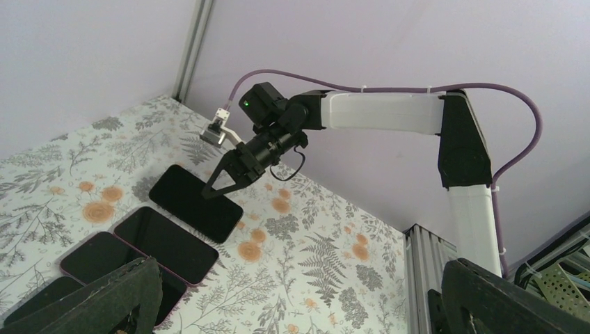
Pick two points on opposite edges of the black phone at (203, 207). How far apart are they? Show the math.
Actual size ≈ 15.6 cm
Edges: (160, 179), (233, 228)
Size in pixels = √((233 - 160)² + (228 - 179)²) = 88 px
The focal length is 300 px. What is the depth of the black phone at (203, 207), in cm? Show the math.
Depth = focal length · actual size / size in pixels = 300 · 15.6 / 88 = 53.2 cm
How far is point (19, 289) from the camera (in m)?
0.336
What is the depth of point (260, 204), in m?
0.614
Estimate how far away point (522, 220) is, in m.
0.733
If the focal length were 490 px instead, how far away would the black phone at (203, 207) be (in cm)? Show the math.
Depth = focal length · actual size / size in pixels = 490 · 15.6 / 88 = 86.9 cm
